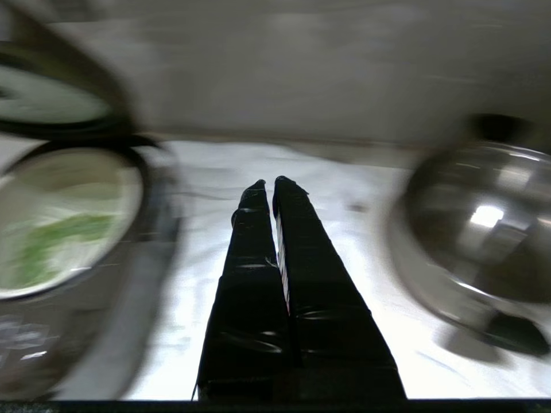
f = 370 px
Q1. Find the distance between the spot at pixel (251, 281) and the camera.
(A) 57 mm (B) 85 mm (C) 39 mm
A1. B

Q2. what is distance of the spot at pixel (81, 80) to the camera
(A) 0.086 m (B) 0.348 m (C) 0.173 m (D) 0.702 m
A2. B

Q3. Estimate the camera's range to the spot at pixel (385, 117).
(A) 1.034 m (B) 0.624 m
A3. B

